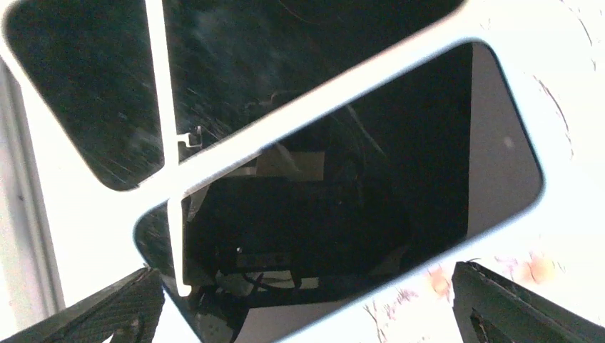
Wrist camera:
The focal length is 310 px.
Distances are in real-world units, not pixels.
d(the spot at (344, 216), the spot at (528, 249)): 8.4 centimeters
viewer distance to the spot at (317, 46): 10.6 centimeters
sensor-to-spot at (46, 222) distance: 12.1 centimeters
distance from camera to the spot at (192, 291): 12.3 centimeters
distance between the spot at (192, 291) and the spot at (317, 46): 10.6 centimeters
